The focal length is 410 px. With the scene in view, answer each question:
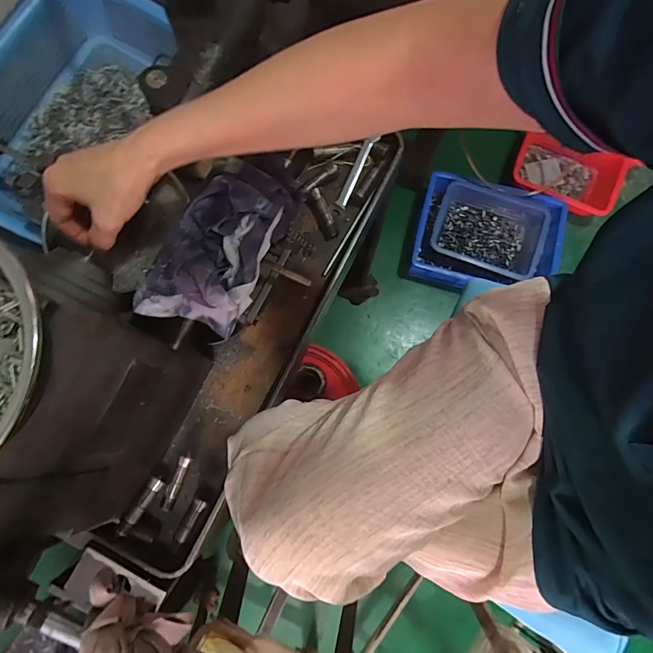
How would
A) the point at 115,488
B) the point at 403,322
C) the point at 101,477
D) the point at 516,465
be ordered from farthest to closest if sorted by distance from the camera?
the point at 403,322 > the point at 115,488 > the point at 101,477 > the point at 516,465

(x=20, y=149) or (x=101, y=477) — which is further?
(x=20, y=149)

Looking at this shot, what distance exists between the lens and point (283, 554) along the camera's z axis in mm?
310

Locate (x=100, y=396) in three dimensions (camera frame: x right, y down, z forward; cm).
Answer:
(-20.8, 6.5, 37.5)

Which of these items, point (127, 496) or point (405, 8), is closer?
point (405, 8)

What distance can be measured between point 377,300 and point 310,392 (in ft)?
1.605

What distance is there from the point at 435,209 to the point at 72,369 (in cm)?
119.4

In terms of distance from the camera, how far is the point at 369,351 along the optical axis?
1235 mm

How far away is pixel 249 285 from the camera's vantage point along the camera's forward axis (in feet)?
1.119

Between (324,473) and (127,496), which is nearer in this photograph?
(324,473)

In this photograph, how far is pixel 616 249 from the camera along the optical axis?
23.3cm

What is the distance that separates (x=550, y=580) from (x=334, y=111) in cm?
42.3

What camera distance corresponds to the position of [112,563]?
495 millimetres

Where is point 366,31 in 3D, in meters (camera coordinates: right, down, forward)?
(0.025, -0.184, 0.253)

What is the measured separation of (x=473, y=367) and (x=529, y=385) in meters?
0.049

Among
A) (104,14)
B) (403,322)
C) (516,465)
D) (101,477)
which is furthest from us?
(403,322)

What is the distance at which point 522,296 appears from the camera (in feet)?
1.273

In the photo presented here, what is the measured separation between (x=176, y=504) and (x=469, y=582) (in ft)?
1.198

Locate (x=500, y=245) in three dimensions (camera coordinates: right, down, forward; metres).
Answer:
(0.524, -0.245, 1.224)

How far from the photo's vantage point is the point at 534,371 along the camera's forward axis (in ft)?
1.158

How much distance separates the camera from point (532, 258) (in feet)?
3.993

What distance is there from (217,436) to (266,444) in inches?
7.22

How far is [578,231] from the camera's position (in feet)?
4.069
